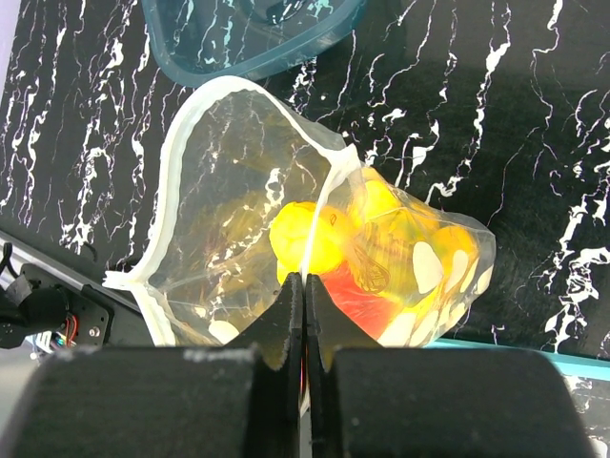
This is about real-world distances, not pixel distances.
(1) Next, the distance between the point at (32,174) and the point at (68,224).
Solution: 115 mm
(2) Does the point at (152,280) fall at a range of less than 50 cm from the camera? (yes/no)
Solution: yes
